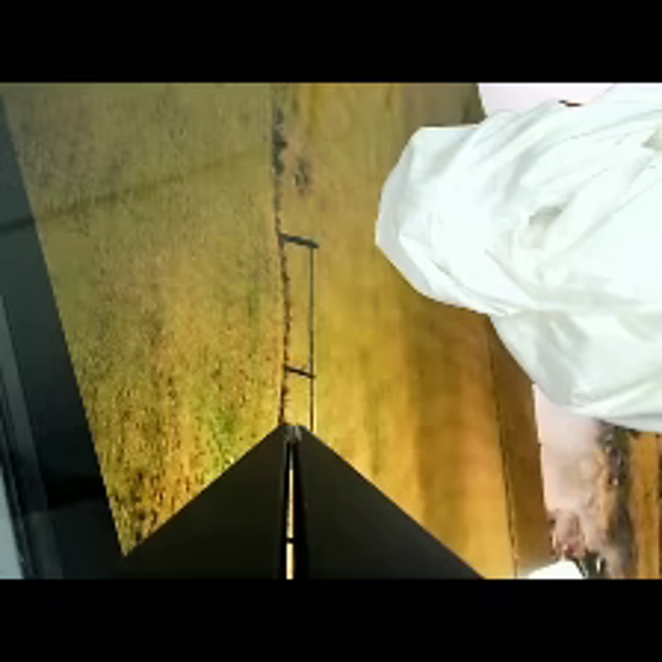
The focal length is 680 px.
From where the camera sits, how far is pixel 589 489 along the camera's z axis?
1.628 feet

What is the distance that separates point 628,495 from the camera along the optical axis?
49.4 cm

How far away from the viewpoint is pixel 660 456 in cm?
50.4

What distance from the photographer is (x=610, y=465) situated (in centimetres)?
50.3

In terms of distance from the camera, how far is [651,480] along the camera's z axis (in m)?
0.497

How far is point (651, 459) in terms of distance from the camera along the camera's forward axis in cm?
50.4
